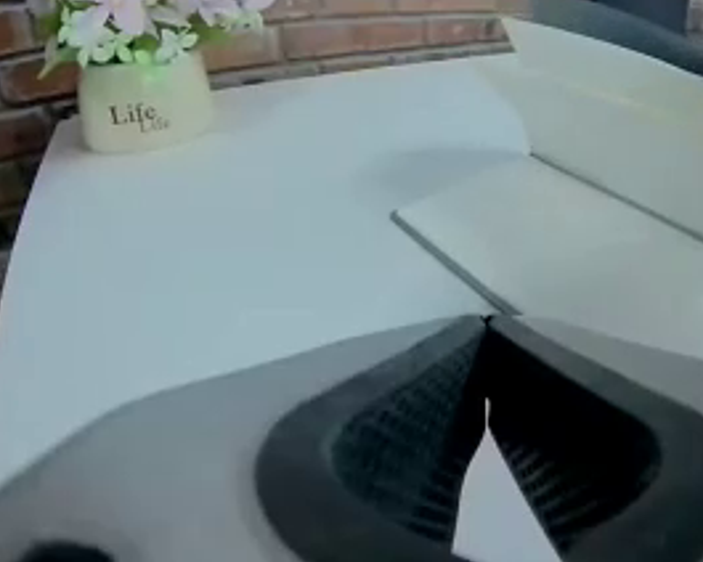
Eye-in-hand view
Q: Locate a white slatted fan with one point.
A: Not in this picture.
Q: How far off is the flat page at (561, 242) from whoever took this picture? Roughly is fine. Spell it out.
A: Twenty-four centimetres.
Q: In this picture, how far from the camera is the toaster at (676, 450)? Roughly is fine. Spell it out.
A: Not in view.
